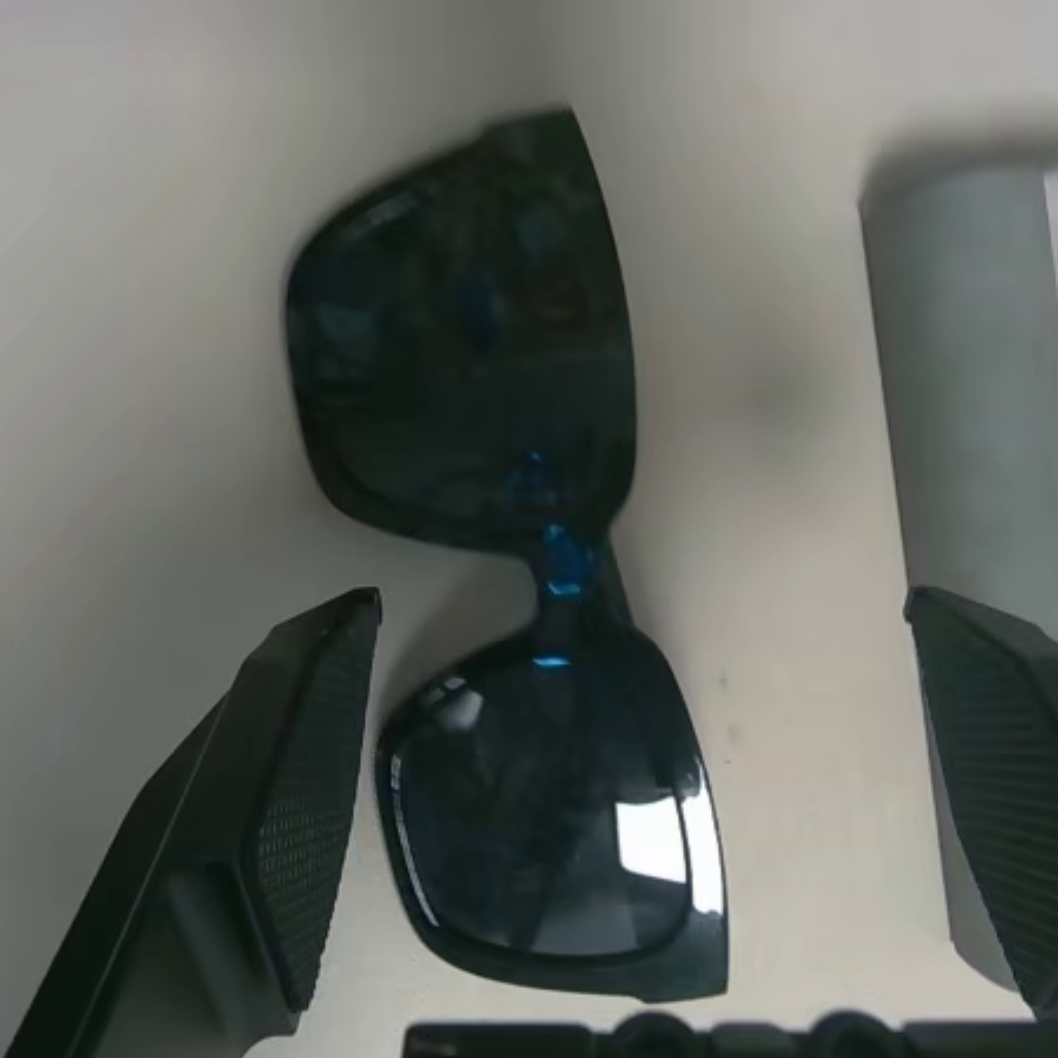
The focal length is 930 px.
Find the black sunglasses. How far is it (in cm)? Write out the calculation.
Position in the image: (512, 545)
Opposite edges: (427, 161), (572, 992)
Span in pixels = √((572 - 427)² + (992 - 161)²) = 844 px
Real span ≈ 14.5 cm
Distance from the camera = focal length · real span / span in pixels = 930 · 14.5 / 844 = 16.0 cm
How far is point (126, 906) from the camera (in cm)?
7.9
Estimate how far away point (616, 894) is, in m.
0.158
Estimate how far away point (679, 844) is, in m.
0.157
